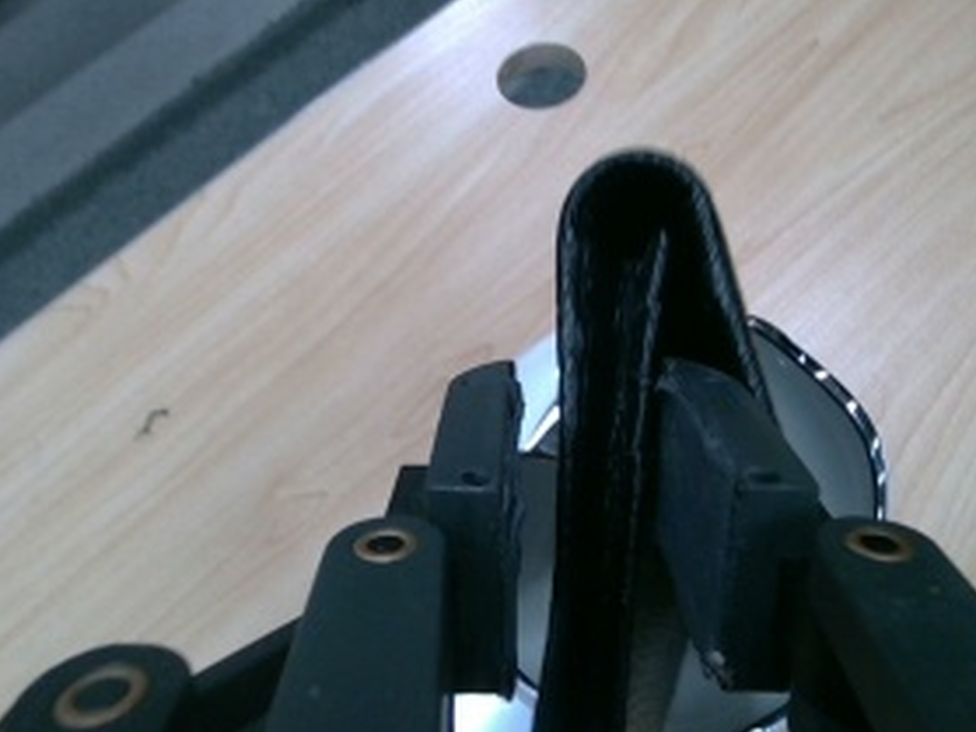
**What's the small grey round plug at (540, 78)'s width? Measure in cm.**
4.8 cm

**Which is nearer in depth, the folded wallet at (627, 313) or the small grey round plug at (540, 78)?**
The folded wallet

